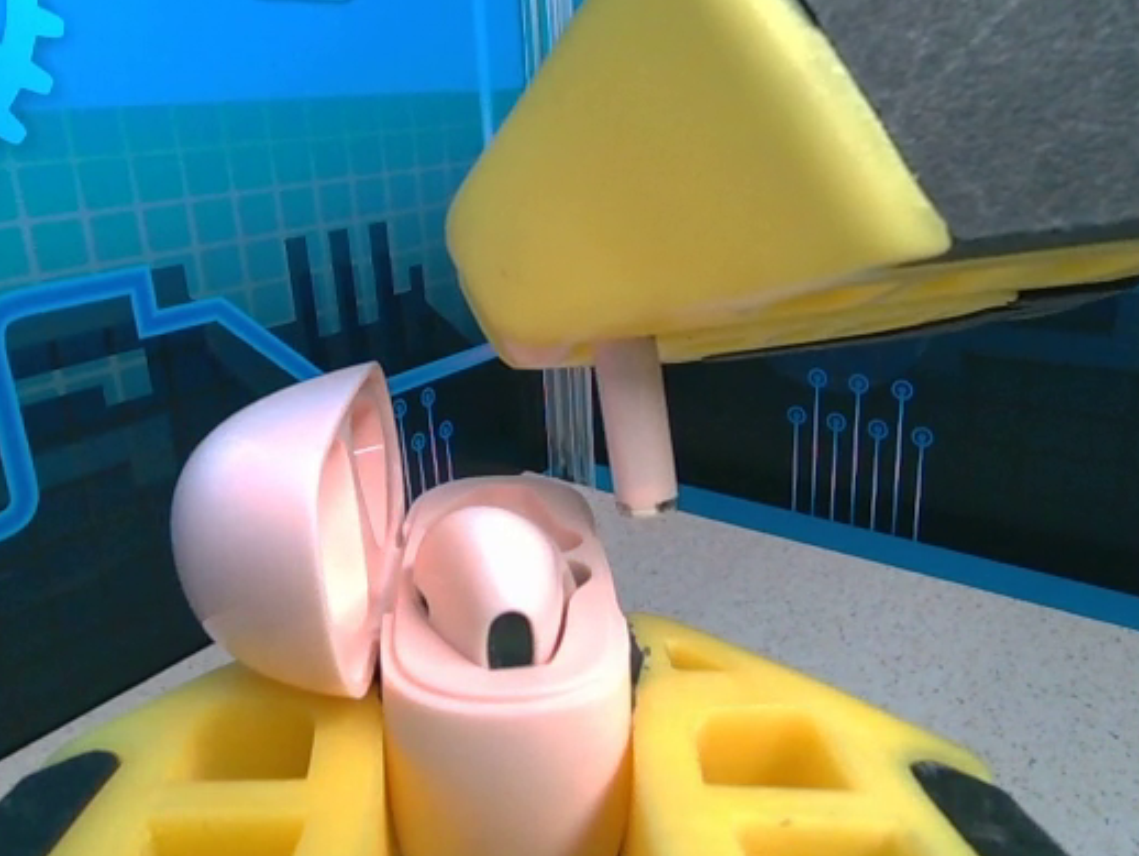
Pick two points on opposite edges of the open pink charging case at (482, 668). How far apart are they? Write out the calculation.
Actual size: about 4.5 cm
Opposite edges: (257, 401), (622, 833)
Size in pixels = sqrt((622 - 257)^2 + (833 - 401)^2) = 566 px
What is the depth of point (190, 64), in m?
0.603
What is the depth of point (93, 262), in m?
0.568
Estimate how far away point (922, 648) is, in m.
0.590
